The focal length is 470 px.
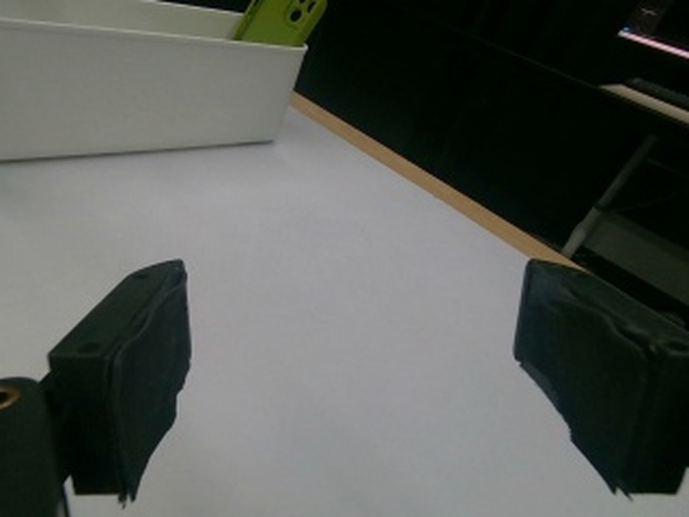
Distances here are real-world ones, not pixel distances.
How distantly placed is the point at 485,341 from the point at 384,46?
1.436 metres

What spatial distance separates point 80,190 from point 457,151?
1477 millimetres

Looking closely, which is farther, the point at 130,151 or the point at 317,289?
the point at 130,151

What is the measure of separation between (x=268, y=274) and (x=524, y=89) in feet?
5.094

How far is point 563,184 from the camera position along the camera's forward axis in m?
1.660

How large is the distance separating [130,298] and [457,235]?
0.380 meters

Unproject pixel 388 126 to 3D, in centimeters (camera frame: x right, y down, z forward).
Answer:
(15.2, -46.6, 165.9)

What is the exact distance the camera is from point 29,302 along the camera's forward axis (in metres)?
0.219

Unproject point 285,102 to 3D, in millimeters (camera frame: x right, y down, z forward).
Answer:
(-56, -146, 434)

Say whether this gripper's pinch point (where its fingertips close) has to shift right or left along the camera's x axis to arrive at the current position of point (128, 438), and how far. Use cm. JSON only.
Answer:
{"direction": "left", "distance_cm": 3.2}

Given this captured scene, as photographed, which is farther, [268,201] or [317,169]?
[317,169]

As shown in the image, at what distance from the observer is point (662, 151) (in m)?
1.524

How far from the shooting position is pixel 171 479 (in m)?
0.178

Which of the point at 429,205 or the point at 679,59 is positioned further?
the point at 679,59

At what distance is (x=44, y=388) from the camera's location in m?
0.062

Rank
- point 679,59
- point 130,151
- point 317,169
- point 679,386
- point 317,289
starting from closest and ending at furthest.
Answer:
point 679,386, point 317,289, point 130,151, point 317,169, point 679,59

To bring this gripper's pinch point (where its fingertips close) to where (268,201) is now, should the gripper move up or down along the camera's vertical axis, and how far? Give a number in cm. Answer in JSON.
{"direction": "up", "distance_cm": 5.2}

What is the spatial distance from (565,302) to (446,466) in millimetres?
169

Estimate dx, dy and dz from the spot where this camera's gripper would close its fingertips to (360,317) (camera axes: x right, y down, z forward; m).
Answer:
(0.009, 0.030, 0.181)

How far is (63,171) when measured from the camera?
316mm

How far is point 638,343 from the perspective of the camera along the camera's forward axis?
0.229ft

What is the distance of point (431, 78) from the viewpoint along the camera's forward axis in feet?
5.039

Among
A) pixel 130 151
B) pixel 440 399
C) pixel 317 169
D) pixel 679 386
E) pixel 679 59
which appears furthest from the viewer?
pixel 679 59

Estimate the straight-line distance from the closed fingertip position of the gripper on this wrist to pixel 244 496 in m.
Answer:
0.119

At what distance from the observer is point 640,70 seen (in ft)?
4.722

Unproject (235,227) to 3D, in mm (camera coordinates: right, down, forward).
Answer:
(-77, -22, 328)
